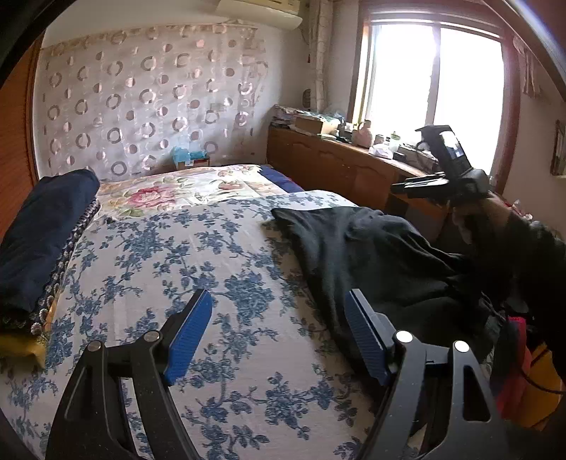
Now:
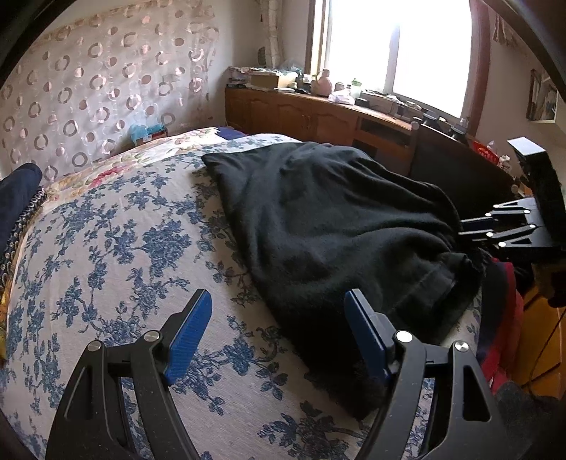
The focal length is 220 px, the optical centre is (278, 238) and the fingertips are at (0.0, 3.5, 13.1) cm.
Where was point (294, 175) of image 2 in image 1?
[358, 244]
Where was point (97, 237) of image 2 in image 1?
[171, 272]
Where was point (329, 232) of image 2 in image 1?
[387, 300]
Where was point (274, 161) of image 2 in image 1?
[340, 227]
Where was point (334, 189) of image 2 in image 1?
[390, 260]
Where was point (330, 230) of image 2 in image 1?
[388, 299]
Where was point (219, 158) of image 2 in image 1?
[289, 215]
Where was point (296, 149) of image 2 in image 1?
[354, 214]
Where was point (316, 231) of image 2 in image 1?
[378, 298]
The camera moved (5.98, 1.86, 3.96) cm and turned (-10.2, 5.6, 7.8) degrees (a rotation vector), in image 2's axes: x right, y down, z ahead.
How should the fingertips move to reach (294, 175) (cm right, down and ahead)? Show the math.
In image 1: (358, 244)
Lens distortion: too large to triangulate
Depth ≈ 25.8 cm
Right of the camera ≈ 1.9 cm
Down from the camera ≈ -7.6 cm
Offset = (right, down, depth) − fingertips = (1.9, -7.6, 25.8) − (0.0, 3.5, 13.1) = (1.9, -11.1, 12.7) cm
Between the fingers? no
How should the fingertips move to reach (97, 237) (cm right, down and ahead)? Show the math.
In image 1: (171, 272)
Lens distortion: too large to triangulate
Depth ≈ 18.6 cm
Right of the camera ≈ -20.5 cm
Down from the camera ≈ -0.1 cm
Offset = (right, down, depth) − fingertips = (-20.5, -0.1, 18.6) − (0.0, 3.5, 13.1) = (-20.5, -3.6, 5.5) cm
Between the fingers? no
